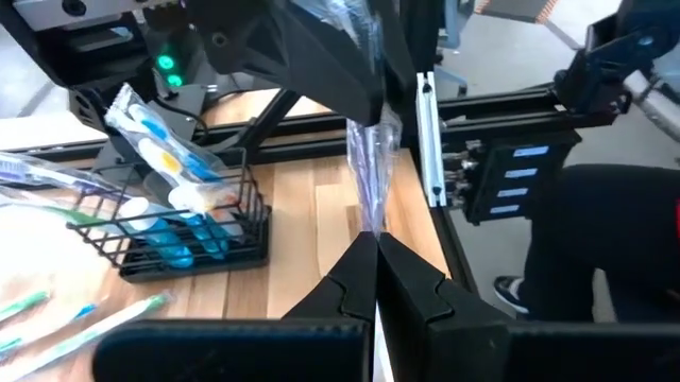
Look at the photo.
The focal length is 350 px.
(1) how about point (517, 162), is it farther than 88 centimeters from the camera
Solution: no
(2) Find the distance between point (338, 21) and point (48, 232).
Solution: approximately 48.1 centimeters
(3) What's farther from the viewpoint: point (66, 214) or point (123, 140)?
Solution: point (123, 140)
